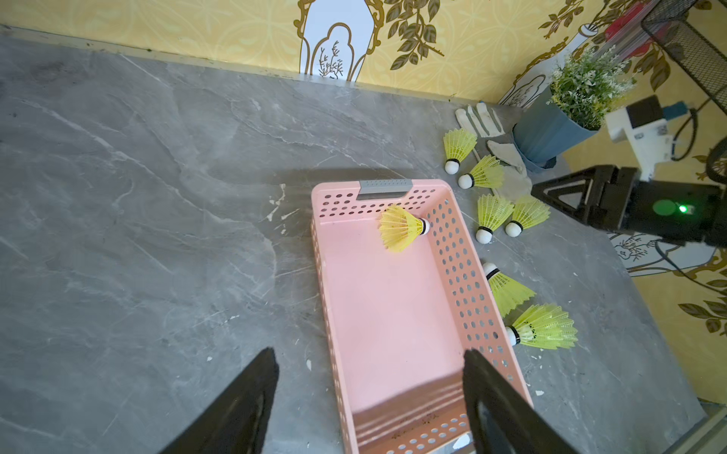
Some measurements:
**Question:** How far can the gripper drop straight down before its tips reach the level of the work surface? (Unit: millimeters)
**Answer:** 242 mm

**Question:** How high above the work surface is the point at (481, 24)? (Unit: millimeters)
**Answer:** 139 mm

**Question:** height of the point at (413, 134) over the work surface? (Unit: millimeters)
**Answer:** 0 mm

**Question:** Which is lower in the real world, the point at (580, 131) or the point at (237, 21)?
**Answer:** the point at (237, 21)

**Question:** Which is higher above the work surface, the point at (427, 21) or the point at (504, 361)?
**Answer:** the point at (427, 21)

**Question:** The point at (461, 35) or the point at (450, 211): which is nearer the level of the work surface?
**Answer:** the point at (450, 211)

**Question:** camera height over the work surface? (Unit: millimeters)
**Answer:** 343 mm

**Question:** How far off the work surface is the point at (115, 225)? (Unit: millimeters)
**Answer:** 0 mm

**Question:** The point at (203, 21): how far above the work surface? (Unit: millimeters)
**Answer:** 44 mm

